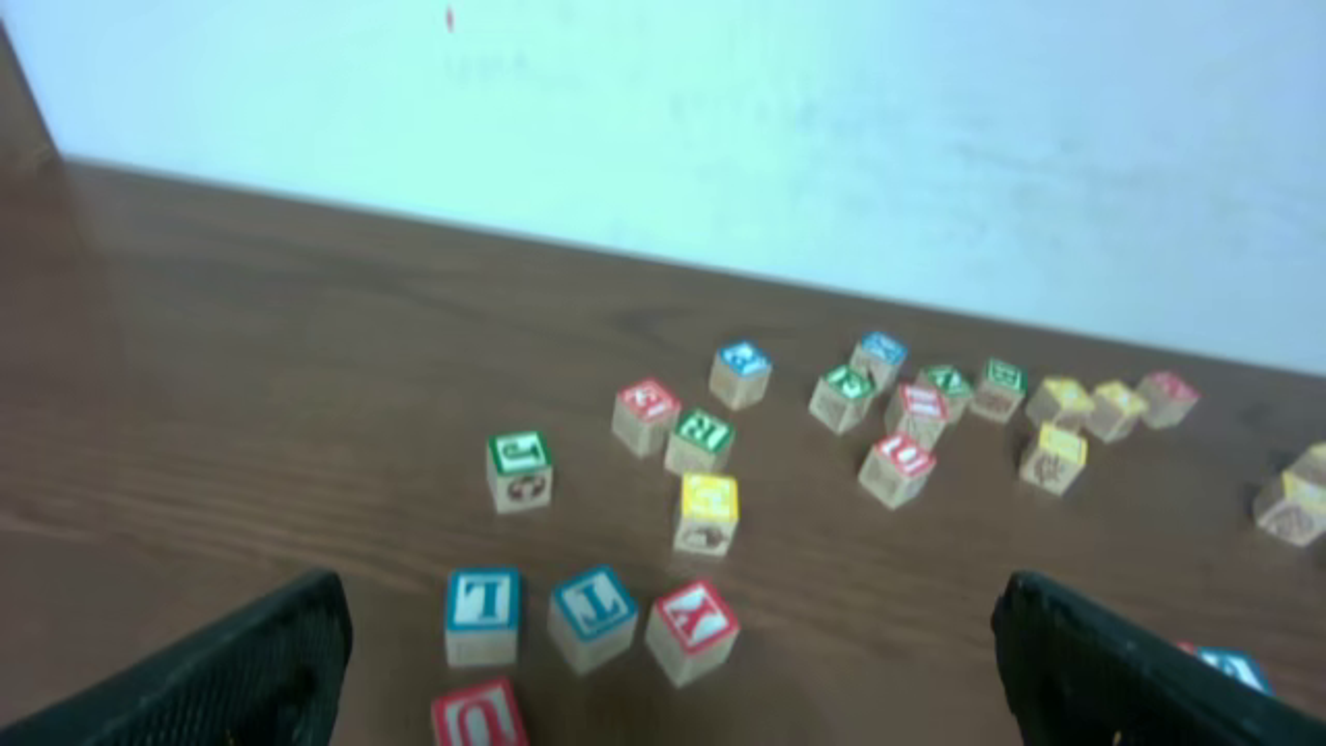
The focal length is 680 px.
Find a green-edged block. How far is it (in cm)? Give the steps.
Pixel: (519, 448)
Edges: (493, 457), (546, 447)
Size in pixels = sqrt((546 - 493)^2 + (457 - 447)^2) = 54 px
True size: about 2.8 cm
Distance from the camera = focal length * true size / size in pixels = 680 * 2.8 / 54 = 35.3 cm
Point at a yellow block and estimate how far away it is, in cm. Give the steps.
Pixel: (707, 488)
Edges: (682, 498), (736, 498)
Size in pixels = 736 - 682 = 54 px
True size: about 2.9 cm
Distance from the camera = focal length * true size / size in pixels = 680 * 2.9 / 54 = 36.5 cm
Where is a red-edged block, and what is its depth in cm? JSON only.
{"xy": [477, 715], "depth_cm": 25.8}
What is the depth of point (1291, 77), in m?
0.480
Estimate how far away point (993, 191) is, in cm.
54.6
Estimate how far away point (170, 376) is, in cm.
40.5
